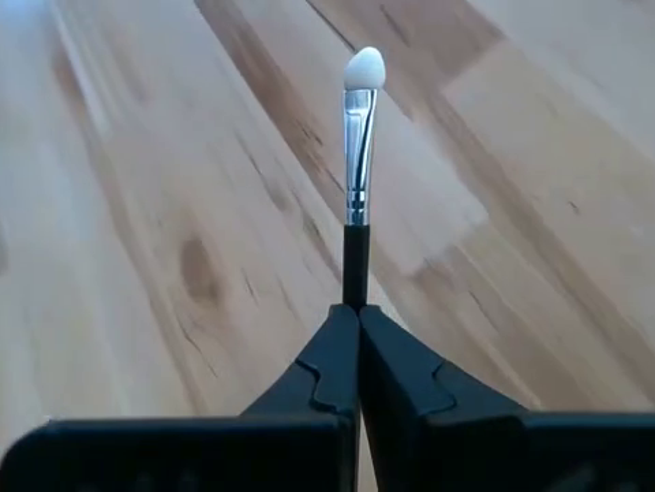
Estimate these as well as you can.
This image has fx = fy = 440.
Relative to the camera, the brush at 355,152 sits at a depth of 8.9 centimetres.
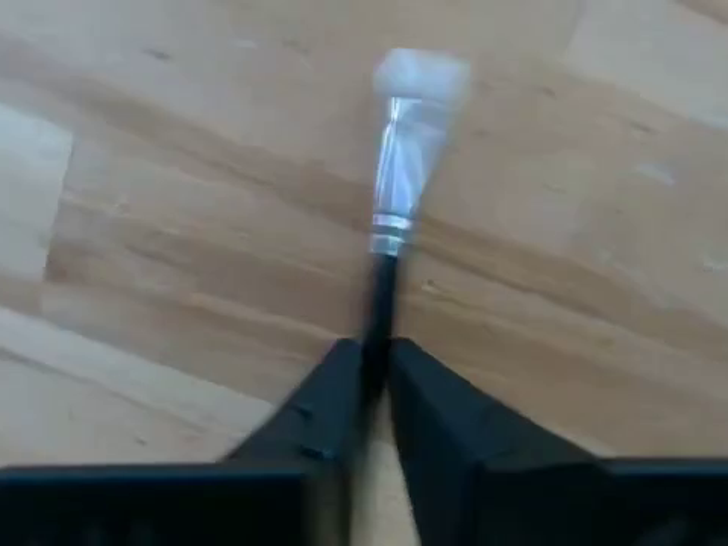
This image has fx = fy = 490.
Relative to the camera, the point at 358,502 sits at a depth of 11.3 centimetres.
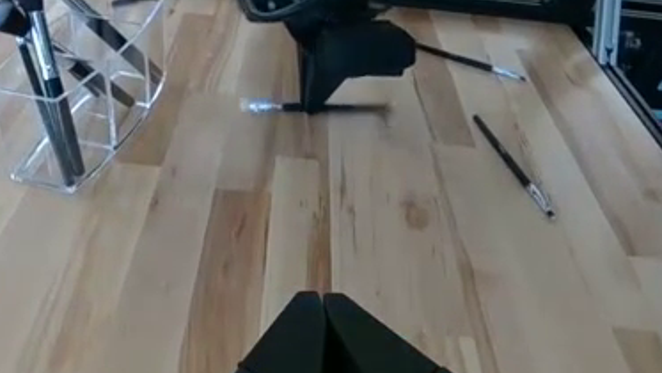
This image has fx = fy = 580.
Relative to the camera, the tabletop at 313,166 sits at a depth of 47.1 centimetres.
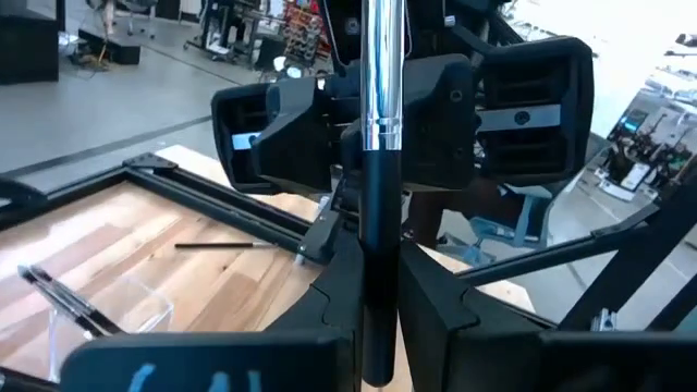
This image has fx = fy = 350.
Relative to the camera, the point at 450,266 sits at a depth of 62.6 centimetres.
